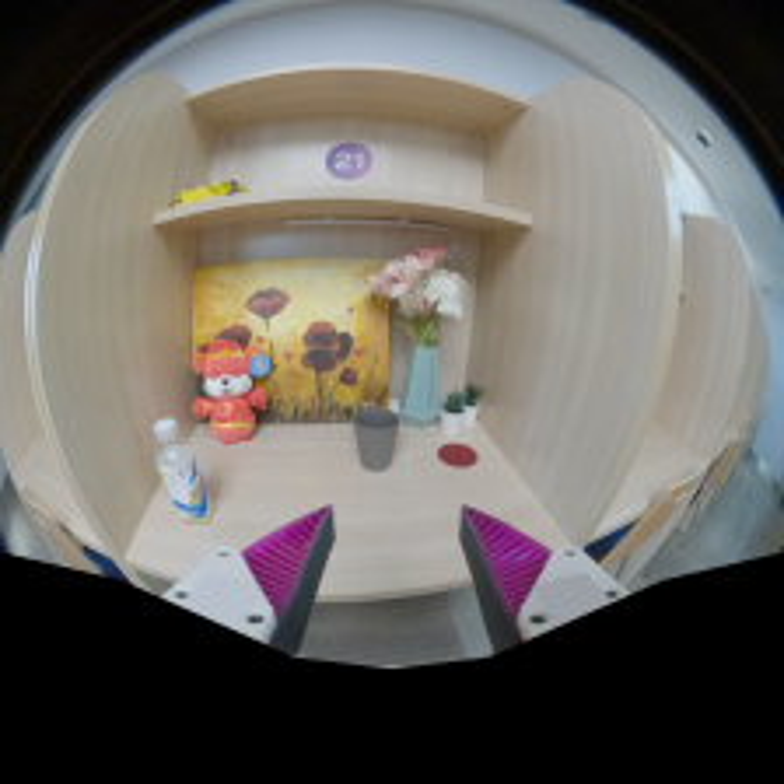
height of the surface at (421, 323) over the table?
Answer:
Approximately 260 millimeters
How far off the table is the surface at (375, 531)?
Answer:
Approximately 0 millimeters
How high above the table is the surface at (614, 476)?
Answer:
Approximately 152 millimeters
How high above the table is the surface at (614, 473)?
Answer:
Approximately 157 millimeters
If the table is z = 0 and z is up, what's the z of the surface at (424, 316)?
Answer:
Approximately 274 millimeters
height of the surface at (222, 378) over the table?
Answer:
Approximately 160 millimeters
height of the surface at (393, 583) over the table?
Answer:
Approximately 0 millimeters
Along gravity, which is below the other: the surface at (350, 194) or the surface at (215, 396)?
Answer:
The surface at (215, 396)
